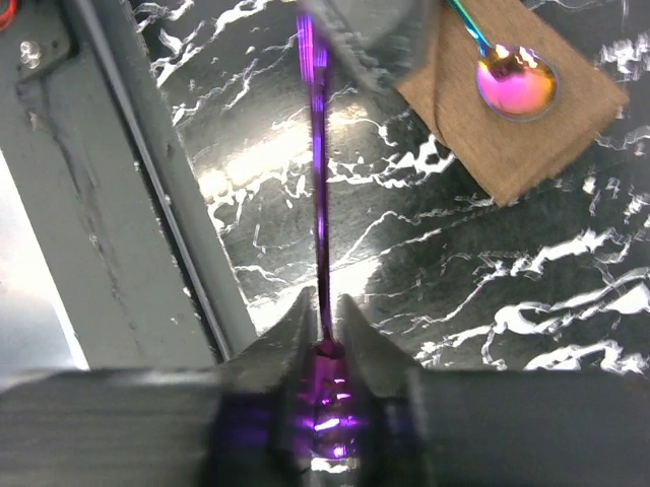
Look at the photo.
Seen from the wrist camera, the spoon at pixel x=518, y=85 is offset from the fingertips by 11.4 cm right.
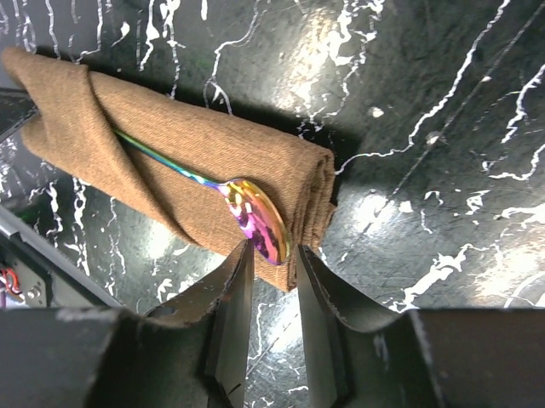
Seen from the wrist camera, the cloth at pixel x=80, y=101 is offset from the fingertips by 11.7 cm left.
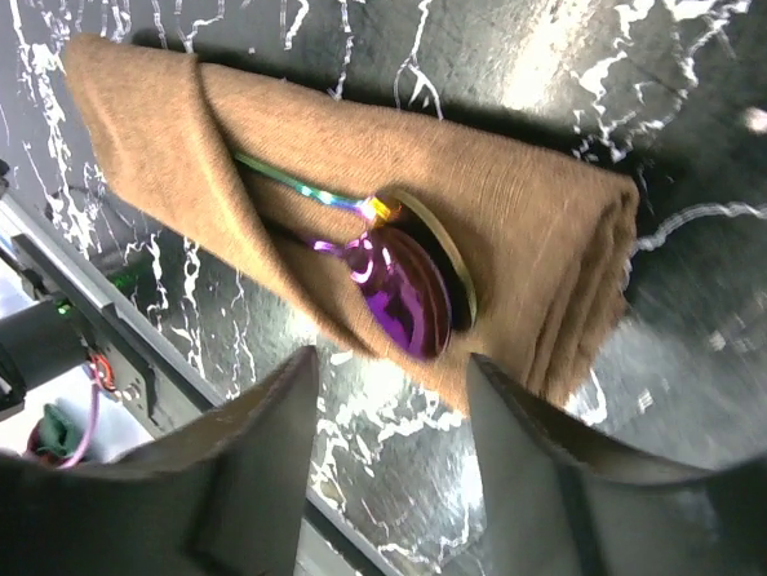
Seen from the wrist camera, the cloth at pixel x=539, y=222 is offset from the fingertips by 3.6 cm right.
